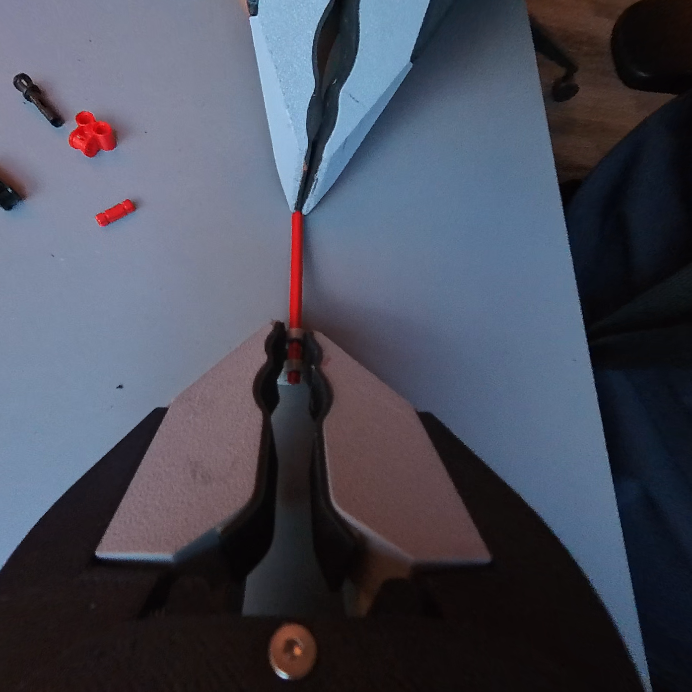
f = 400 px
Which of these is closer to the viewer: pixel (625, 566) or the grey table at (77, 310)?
The grey table at (77, 310).
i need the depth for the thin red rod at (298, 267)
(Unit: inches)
6.3 in.
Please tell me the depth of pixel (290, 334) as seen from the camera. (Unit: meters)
0.147 m.
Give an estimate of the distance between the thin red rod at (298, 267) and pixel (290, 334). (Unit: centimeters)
3.0 cm.
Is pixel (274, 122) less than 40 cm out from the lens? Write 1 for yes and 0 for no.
1
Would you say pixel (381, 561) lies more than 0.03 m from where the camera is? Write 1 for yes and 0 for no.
1
